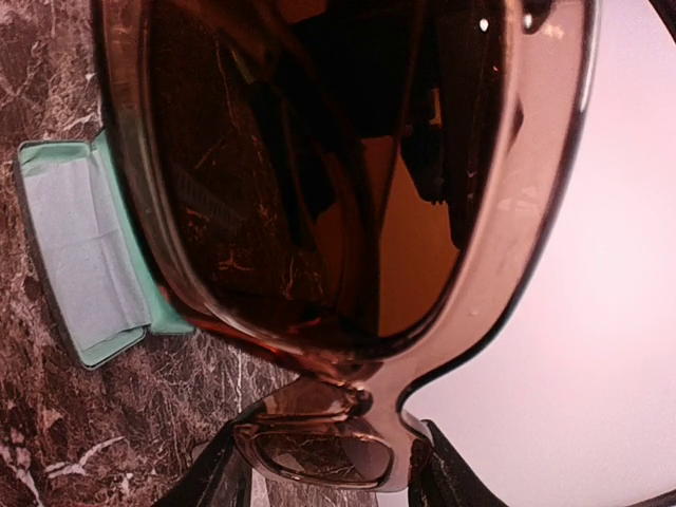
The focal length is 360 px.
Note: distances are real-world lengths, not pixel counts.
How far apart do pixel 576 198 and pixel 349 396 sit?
2.333ft

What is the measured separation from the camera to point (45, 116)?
205mm

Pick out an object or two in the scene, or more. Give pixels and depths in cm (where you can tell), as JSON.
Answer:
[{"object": "teal case", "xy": [85, 264], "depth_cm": 22.3}, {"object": "lenses", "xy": [317, 158]}]

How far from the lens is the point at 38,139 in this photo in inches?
7.81

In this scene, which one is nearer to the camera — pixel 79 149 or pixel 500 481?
pixel 79 149

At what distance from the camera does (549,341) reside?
591 millimetres

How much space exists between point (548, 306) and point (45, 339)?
0.733 m

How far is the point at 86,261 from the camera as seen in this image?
224 millimetres

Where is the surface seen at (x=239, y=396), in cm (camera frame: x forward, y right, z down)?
(36.0, -9.5, 15.2)

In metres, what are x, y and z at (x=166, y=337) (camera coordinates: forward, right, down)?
(0.289, -0.141, 0.073)

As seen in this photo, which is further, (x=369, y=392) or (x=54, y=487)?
(x=54, y=487)

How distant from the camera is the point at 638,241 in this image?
52.7cm

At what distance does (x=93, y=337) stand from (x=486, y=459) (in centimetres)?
73.4

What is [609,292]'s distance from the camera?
1.801 ft

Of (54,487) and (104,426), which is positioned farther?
(104,426)

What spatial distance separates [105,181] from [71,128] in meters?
0.059

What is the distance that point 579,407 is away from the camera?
556mm

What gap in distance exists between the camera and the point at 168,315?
0.827 feet
